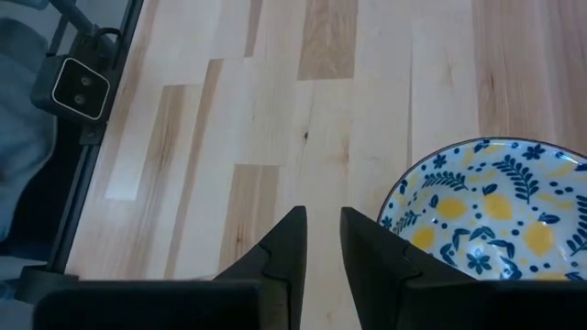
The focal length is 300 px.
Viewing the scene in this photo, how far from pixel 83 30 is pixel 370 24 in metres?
0.26

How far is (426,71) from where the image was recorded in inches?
8.82

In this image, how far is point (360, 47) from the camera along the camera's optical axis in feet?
0.80

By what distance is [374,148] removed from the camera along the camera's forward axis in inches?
8.53

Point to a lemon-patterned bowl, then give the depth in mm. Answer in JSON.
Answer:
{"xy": [485, 220], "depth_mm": 176}

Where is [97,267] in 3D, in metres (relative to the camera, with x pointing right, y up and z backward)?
(-0.163, -0.082, -0.245)

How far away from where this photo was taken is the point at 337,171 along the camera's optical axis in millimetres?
219

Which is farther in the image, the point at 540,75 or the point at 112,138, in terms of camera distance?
the point at 112,138

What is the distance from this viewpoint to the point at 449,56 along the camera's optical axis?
223 mm

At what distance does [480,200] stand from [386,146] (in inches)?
2.69

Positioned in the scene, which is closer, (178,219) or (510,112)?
(510,112)

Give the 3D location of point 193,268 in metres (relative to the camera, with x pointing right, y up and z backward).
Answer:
(-0.077, -0.075, -0.224)

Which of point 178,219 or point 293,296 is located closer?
point 293,296

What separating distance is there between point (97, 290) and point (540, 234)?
0.675 feet

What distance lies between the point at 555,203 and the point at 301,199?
0.15 metres

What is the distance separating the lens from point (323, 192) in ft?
0.71

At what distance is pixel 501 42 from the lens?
216 millimetres

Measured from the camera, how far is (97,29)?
293mm
